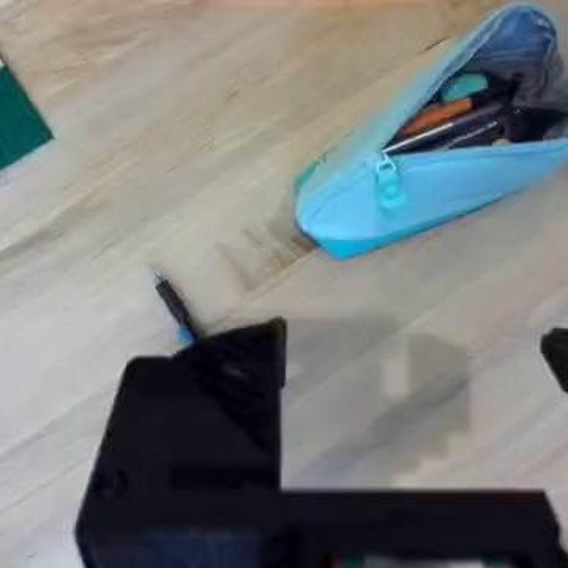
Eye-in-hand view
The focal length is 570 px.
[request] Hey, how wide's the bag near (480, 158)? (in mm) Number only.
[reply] 103
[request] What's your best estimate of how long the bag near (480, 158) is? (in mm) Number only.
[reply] 231
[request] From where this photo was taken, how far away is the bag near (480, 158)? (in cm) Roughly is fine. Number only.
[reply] 38
